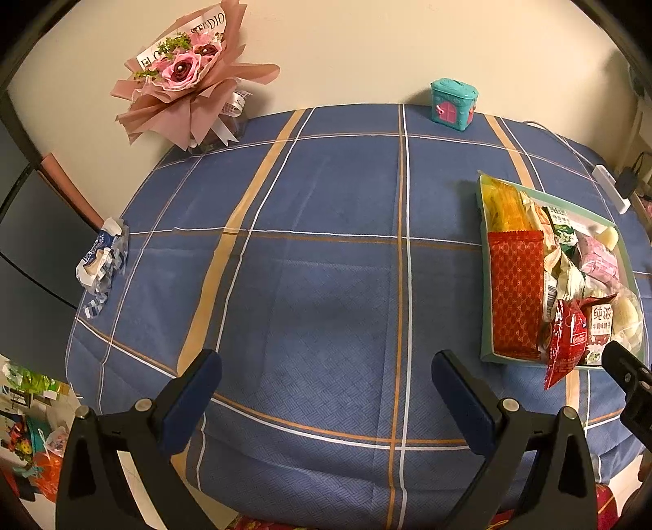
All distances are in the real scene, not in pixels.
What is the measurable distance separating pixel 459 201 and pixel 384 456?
30.5 cm

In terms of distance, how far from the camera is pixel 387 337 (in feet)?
0.745

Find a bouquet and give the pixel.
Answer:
(183, 77)

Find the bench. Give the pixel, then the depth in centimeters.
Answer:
(326, 253), 28.5 centimeters

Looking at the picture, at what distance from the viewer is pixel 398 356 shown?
216mm

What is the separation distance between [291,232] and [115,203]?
62.0cm

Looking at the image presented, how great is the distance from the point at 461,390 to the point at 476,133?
1.581 feet

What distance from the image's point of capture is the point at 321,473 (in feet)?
0.574

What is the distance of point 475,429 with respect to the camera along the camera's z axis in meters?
0.063

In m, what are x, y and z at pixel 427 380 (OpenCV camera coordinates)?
(0.093, 0.090, 0.200)

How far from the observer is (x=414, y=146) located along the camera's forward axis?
1.149 ft

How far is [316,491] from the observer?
0.540 ft

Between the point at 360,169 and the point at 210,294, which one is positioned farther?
the point at 360,169

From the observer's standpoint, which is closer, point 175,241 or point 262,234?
point 262,234

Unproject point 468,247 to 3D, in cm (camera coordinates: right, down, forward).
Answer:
(16.5, -3.7, 25.3)

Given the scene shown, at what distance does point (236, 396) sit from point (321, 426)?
91 mm

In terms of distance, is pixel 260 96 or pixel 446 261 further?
pixel 260 96

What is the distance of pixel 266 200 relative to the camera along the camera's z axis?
0.349 m

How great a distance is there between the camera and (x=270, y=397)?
22.0cm
